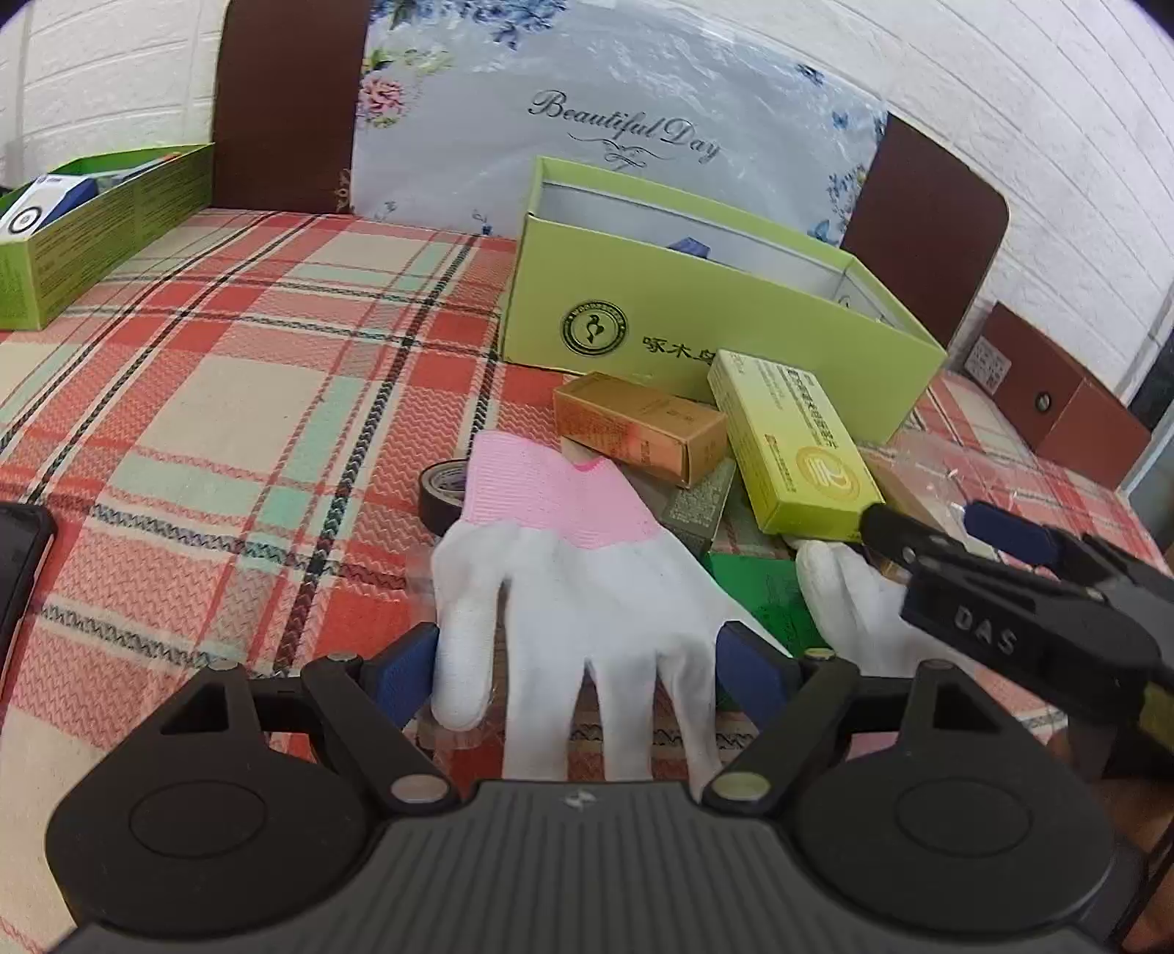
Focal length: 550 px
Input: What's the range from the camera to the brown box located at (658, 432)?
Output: ~23.0 cm
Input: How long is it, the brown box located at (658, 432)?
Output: ~8.7 cm
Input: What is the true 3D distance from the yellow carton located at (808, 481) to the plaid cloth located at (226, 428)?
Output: ~27.2 cm
